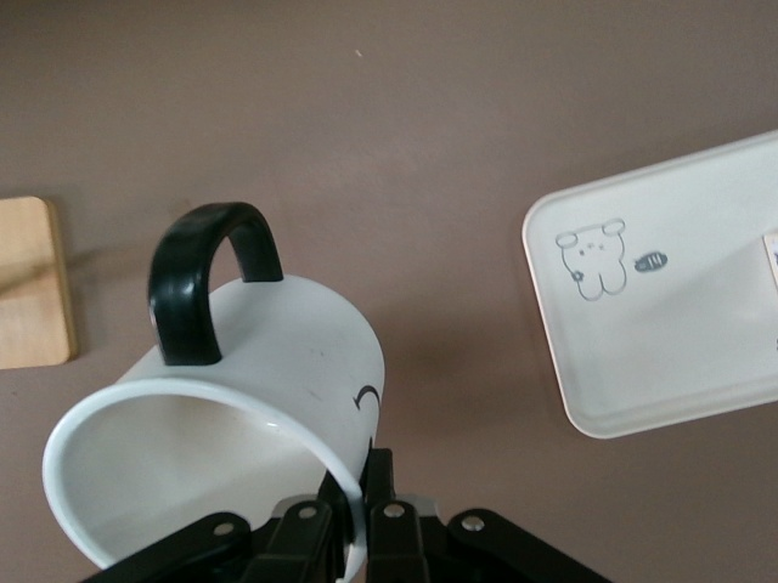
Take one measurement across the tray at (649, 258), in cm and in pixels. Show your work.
Physical size: about 22.1 cm
Edge pixels: (645, 168), (707, 414)
Size in the image = sqrt((707 - 645)^2 + (414 - 168)^2) = 254 px
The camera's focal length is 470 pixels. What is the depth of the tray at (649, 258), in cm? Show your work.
Depth = focal length * physical size / size in the image = 470 * 22.1 / 254 = 40.9 cm
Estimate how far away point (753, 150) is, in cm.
38.8
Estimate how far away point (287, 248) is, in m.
0.43
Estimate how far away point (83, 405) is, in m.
0.12
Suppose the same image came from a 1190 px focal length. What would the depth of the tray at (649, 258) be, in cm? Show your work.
Depth = focal length * physical size / size in the image = 1190 * 22.1 / 254 = 103.5 cm
